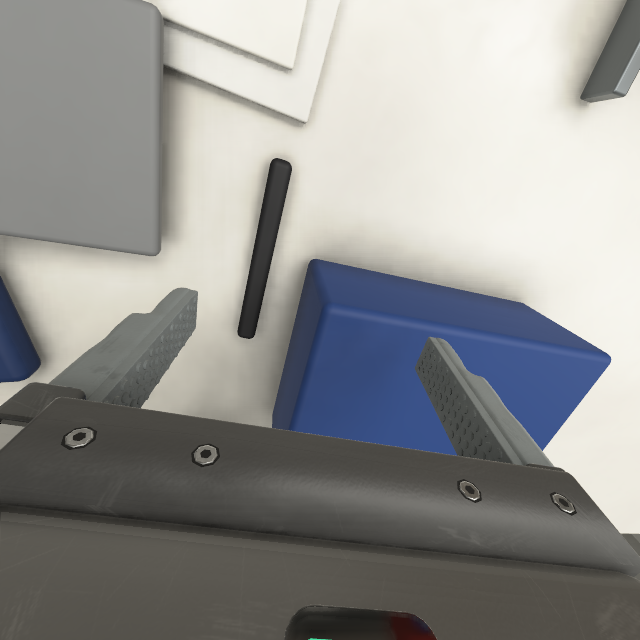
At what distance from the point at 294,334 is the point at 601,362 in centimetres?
22.9

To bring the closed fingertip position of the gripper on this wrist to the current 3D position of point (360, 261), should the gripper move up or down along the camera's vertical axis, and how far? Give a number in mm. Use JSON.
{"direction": "up", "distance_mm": 57}

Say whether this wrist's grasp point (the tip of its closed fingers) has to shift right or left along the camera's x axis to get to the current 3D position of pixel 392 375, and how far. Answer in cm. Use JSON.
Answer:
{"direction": "right", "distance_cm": 5.1}

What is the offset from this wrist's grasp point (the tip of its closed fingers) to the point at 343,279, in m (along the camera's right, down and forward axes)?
(0.020, -0.035, 0.077)

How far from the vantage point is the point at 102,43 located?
0.17 metres

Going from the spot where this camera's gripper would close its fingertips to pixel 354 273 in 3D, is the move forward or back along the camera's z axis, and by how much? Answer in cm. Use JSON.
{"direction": "forward", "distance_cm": 9.8}

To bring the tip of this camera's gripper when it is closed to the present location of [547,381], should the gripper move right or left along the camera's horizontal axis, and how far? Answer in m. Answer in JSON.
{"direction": "right", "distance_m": 0.167}

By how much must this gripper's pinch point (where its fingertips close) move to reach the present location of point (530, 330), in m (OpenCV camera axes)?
(0.158, 0.002, 0.079)

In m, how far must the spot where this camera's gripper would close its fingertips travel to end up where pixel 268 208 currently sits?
0.12

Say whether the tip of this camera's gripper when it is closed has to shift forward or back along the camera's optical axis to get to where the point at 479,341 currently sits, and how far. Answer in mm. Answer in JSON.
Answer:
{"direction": "forward", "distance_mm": 51}

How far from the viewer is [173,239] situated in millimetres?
247

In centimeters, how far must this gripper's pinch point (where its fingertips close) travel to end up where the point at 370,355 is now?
6.0

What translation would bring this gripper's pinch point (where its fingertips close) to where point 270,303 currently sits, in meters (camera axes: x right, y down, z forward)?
(-0.042, -0.021, 0.130)

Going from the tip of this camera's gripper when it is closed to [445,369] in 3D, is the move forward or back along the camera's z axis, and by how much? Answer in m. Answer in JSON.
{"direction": "back", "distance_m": 0.020}

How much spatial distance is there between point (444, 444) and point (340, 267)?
0.531 ft

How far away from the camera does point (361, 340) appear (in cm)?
19.2

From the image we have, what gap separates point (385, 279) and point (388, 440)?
12.6 cm

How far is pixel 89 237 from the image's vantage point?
0.682 ft

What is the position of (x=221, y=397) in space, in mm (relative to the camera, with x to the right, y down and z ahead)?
(-101, 80, 324)

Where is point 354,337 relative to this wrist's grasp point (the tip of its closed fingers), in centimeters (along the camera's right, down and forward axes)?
(2.4, 0.5, 3.8)
